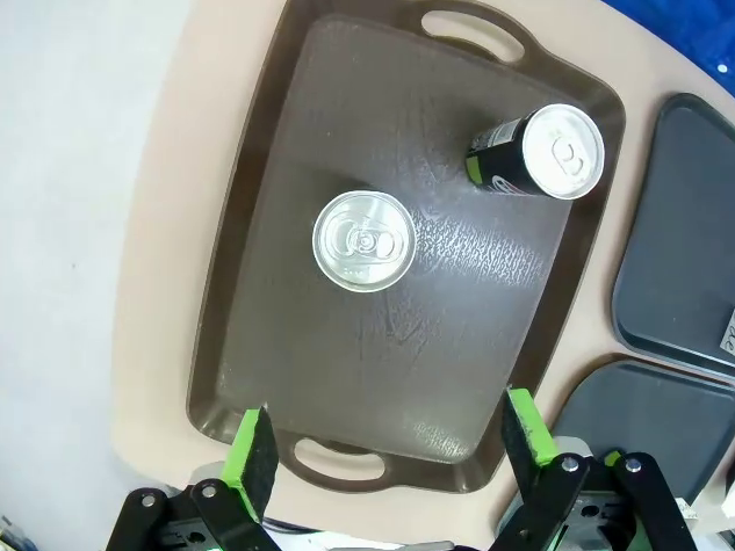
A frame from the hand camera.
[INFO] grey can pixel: 365,238
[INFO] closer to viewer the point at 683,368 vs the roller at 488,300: no roller in this image
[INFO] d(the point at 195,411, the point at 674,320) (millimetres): 474
